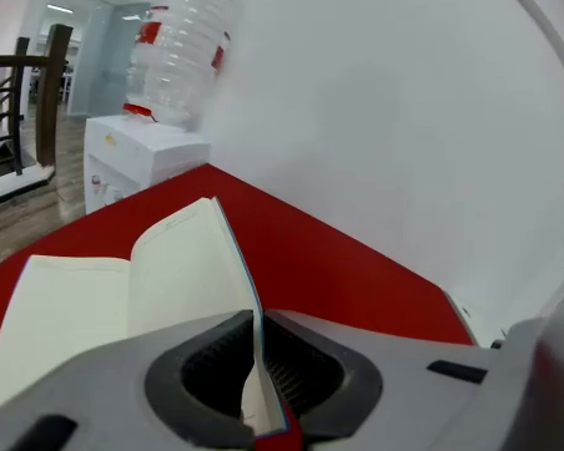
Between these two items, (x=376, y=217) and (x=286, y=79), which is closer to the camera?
(x=286, y=79)

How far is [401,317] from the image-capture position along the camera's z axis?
16.46 inches

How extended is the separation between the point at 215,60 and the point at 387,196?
65.8cm

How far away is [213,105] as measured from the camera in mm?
525

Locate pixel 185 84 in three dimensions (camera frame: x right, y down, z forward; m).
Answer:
(-0.241, -0.371, 0.376)

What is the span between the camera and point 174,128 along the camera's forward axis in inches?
17.47

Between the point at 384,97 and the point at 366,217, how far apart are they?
38.8cm

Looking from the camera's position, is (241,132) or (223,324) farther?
(241,132)

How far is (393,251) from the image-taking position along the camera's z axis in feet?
2.236

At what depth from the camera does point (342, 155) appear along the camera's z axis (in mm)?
563

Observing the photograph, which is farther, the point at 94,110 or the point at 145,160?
the point at 94,110

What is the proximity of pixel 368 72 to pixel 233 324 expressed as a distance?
0.677m

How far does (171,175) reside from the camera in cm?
43.6

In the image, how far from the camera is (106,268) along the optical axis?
0.546 ft

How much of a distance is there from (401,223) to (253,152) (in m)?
0.570

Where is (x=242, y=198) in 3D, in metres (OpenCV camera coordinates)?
(-0.110, -0.076, 0.520)

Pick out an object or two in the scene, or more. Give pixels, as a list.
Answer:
- flat page (63, 320)
- clear water bottle (187, 37)

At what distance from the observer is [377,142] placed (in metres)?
0.533
